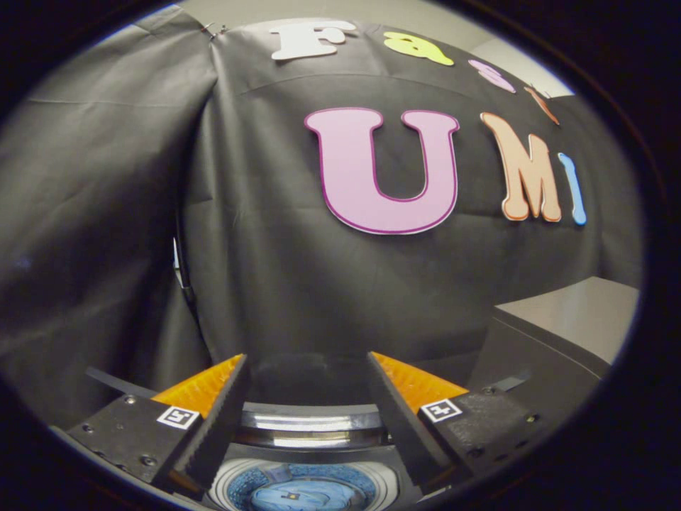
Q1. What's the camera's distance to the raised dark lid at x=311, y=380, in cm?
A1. About 31.9 cm.

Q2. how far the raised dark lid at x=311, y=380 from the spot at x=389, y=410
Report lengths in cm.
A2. About 28.4 cm.

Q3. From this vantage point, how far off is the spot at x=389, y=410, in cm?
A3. About 8.4 cm.

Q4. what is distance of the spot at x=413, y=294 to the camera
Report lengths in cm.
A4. About 33.0 cm.

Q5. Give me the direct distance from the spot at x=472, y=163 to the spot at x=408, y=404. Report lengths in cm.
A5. About 40.5 cm.

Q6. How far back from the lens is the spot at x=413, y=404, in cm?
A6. About 7.7 cm.

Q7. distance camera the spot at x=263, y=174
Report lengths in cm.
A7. About 29.5 cm.

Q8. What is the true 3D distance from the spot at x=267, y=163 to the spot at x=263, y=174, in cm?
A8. About 1.9 cm.

